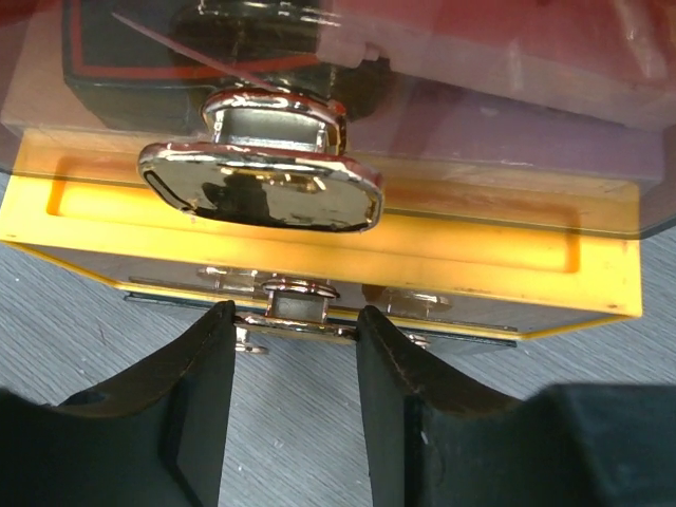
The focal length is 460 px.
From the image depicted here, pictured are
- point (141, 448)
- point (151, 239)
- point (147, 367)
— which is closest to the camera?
point (141, 448)

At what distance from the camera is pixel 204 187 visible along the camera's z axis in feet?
0.269

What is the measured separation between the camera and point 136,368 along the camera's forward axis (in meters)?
0.089

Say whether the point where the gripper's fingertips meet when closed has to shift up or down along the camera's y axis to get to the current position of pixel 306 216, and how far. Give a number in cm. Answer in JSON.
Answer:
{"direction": "up", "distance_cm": 2.7}

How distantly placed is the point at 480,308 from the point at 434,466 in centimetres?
6.6

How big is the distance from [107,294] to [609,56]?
10.41 inches

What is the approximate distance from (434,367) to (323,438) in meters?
0.164

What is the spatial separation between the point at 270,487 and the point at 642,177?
0.215 m

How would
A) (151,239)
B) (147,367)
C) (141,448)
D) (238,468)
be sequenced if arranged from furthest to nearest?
(238,468)
(151,239)
(147,367)
(141,448)

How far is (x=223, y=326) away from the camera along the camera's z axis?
13.0cm

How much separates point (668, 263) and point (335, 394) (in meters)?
0.194

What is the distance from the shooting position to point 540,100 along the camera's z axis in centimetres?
7.4

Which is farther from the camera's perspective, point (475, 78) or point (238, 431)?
point (238, 431)

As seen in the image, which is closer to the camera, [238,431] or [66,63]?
[66,63]

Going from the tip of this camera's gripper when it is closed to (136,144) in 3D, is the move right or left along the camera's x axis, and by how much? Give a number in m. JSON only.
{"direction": "left", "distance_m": 0.030}

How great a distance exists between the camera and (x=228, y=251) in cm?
11.9

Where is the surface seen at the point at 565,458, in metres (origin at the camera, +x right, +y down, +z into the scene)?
(0.021, 0.019, 0.043)

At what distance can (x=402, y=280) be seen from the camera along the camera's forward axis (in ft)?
0.382

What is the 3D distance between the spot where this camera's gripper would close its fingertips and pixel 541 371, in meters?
0.160

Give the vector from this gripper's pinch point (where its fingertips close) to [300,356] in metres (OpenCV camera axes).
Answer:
(-0.006, 0.036, 0.100)

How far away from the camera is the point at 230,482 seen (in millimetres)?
232

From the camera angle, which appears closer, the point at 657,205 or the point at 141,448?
the point at 141,448

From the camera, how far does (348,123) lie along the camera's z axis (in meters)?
0.083

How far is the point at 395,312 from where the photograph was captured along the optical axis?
0.152 m

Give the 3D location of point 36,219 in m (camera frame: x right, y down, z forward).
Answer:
(-0.083, -0.009, 0.119)

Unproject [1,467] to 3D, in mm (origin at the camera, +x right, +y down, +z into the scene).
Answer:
(-31, 20, 39)

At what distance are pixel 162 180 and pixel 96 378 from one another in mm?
212
